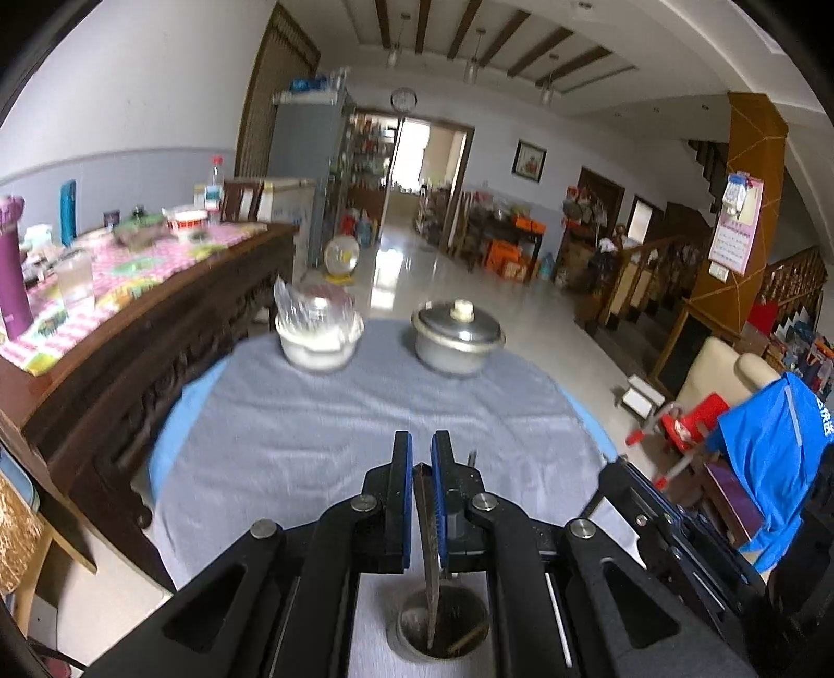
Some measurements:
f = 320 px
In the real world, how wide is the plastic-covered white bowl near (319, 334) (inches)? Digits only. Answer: 7.2
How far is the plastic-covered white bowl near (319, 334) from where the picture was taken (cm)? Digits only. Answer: 57.1
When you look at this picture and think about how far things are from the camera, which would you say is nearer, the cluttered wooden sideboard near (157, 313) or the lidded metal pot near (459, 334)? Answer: cluttered wooden sideboard
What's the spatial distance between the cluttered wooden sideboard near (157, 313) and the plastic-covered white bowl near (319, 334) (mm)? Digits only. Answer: 299
